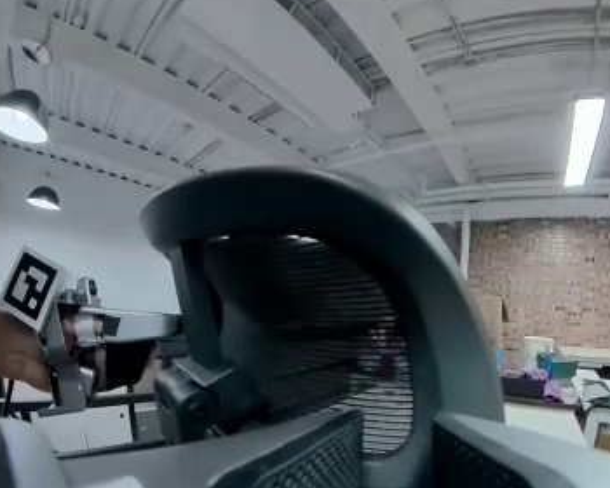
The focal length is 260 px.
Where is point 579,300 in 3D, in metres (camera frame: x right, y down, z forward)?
(2.954, 0.526, 1.801)

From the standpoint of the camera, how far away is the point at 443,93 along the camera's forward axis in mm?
2001

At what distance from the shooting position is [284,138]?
3338 millimetres

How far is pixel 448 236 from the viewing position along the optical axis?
128.80 inches

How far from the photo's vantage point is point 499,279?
2564 millimetres

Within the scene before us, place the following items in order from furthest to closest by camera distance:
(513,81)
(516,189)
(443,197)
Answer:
(443,197), (516,189), (513,81)

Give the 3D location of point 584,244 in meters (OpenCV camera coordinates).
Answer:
(3.102, -0.141, 1.904)

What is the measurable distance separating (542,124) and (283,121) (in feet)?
8.898

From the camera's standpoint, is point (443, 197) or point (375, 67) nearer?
point (375, 67)

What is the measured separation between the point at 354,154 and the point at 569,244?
9.545 feet

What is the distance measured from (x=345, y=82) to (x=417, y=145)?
84.9 cm

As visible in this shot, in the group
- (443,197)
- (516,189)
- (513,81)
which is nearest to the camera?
(513,81)

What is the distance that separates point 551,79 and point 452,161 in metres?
1.315

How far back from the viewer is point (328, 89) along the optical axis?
199.7 cm

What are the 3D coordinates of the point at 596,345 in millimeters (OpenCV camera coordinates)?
(3055, 1020, 1521)

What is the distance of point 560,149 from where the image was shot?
1950 mm

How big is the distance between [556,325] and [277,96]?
365.9cm

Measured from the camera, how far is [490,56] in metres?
1.475

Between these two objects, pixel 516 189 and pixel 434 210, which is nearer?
pixel 516 189

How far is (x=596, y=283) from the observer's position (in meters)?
1.702

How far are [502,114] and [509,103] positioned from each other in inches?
5.99

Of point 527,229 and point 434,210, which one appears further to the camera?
point 434,210

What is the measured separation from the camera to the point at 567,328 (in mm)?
1824
